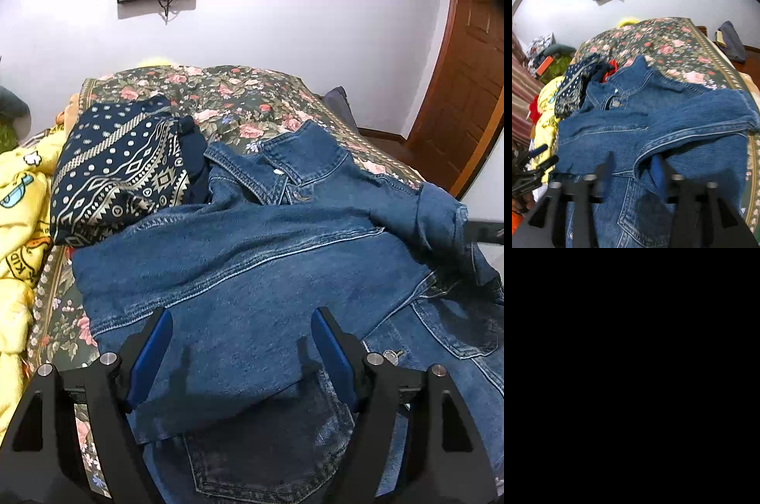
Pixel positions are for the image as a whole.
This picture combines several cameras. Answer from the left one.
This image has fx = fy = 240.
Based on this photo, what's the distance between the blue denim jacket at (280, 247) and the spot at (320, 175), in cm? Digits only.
13.6
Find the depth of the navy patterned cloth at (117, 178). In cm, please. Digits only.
23.3
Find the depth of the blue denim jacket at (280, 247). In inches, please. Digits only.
8.6
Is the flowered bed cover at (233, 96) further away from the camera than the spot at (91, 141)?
yes
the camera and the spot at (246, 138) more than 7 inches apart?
yes
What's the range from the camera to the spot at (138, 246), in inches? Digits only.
8.2
